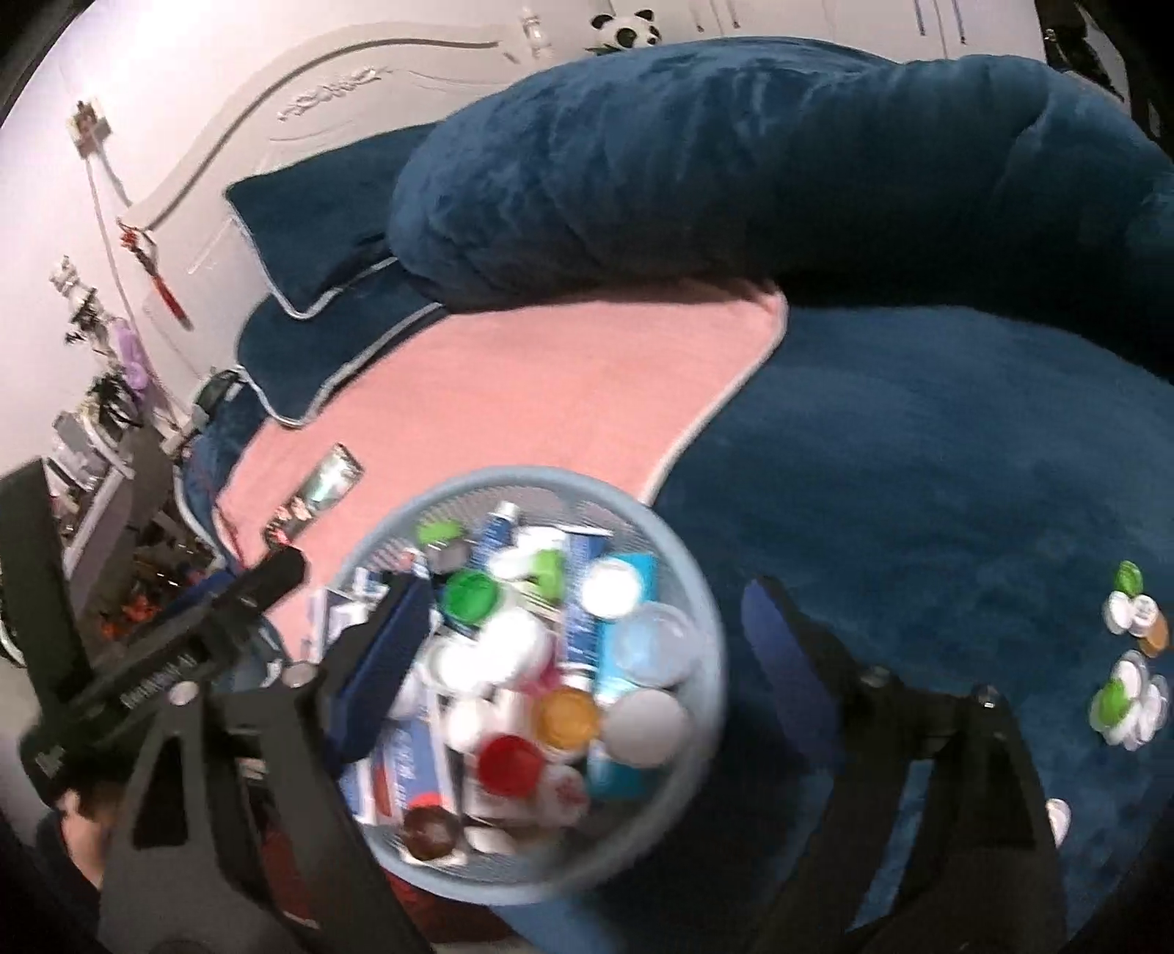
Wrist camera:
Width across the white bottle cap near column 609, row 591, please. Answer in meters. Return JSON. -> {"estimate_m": 0.029}
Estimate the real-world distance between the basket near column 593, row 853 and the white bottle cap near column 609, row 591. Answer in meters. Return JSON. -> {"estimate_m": 0.127}
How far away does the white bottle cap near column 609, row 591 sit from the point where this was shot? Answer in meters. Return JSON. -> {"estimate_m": 0.209}
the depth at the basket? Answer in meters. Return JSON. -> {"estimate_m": 0.142}
